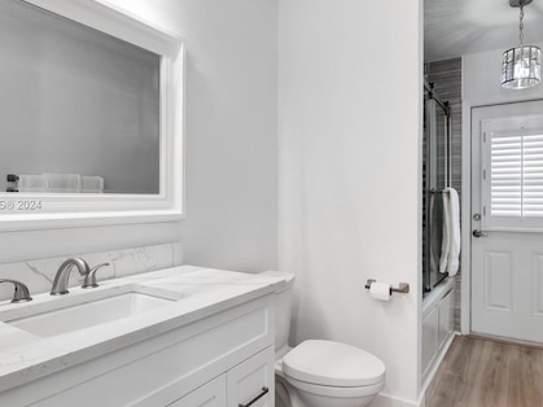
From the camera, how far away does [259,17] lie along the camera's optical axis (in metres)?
2.35

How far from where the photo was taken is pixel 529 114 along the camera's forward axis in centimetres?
311

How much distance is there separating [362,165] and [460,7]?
1.35m

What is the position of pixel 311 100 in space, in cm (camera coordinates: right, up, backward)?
(25, 62, -237)

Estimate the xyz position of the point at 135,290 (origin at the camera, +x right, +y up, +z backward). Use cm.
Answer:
(-48, -31, -143)

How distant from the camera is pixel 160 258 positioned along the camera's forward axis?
66.1 inches

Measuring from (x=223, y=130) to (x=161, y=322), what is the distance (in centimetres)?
127

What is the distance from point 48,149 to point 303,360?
1346mm

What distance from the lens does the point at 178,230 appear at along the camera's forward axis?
71.0 inches

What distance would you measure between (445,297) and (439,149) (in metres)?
1.15

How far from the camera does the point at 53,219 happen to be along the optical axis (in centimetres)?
134

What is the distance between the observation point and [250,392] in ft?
4.40

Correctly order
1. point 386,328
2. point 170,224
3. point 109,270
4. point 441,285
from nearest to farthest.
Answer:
point 109,270, point 170,224, point 386,328, point 441,285

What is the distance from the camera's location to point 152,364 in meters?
1.00

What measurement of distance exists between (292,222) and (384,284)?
683 mm

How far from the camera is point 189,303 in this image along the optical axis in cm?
115

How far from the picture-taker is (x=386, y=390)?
2.09 meters

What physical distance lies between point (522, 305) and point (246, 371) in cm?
283

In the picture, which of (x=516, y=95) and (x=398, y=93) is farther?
(x=516, y=95)

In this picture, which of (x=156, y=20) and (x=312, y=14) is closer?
(x=156, y=20)

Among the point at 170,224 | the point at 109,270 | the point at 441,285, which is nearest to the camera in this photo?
the point at 109,270

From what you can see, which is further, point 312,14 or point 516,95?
point 516,95

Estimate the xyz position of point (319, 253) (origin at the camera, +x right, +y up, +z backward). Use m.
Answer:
(0.29, -0.30, -2.35)
